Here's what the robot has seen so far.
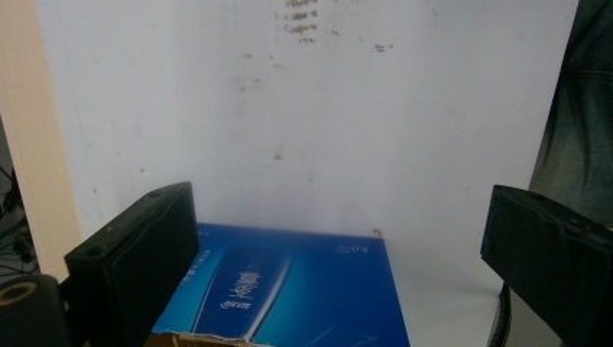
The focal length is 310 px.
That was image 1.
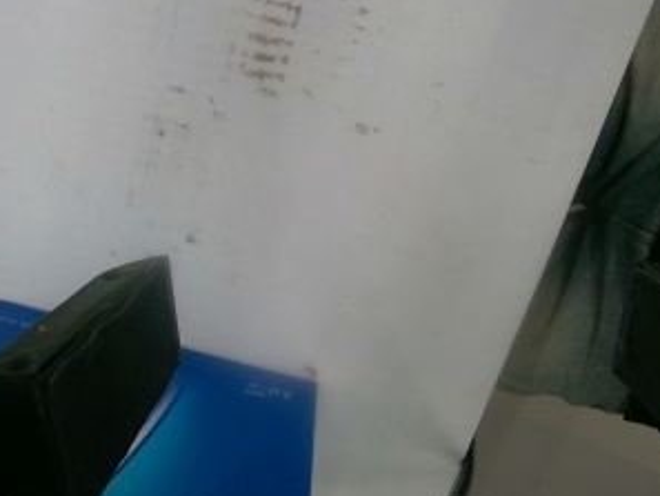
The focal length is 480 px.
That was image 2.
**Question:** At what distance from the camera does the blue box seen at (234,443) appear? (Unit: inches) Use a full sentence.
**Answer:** The range from the camera to the blue box seen at (234,443) is 11.3 inches.

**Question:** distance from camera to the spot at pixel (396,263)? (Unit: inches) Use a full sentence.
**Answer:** From the viewpoint of this photo, the spot at pixel (396,263) is 13.9 inches away.

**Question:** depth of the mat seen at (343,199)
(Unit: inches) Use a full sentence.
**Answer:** In camera coordinates, the mat seen at (343,199) has a depth of 13.5 inches.

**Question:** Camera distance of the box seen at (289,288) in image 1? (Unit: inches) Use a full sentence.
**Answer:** From the lens, the box seen at (289,288) in image 1 is about 10.1 inches away.

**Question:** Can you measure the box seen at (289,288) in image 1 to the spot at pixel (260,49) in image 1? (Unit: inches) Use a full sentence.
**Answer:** The segment joining the box seen at (289,288) in image 1 and the spot at pixel (260,49) in image 1 has a length of 8.6 inches.

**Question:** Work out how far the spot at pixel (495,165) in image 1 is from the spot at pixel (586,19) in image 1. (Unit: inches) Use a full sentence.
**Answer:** The estimated distance from the spot at pixel (586,19) in image 1 to the spot at pixel (495,165) in image 1 is 9.7 inches.

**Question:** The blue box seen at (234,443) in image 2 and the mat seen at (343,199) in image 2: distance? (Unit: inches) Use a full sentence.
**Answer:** The real-world distance between the blue box seen at (234,443) in image 2 and the mat seen at (343,199) in image 2 is approximately 6.8 inches.

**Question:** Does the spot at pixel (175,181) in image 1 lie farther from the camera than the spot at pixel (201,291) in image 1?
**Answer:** yes

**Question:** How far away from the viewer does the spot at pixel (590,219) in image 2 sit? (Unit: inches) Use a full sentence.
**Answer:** Measured from the camera, the spot at pixel (590,219) in image 2 is 20.0 inches away.

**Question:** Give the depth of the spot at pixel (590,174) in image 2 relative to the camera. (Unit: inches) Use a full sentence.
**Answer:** Along the camera's viewing axis, the spot at pixel (590,174) in image 2 is 19.5 inches out.

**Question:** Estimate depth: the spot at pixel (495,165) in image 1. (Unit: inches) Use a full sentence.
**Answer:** The depth of the spot at pixel (495,165) in image 1 is 12.3 inches.

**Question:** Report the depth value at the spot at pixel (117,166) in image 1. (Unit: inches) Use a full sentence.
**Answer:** From where the picture was taken, the spot at pixel (117,166) in image 1 is about 13.8 inches away.

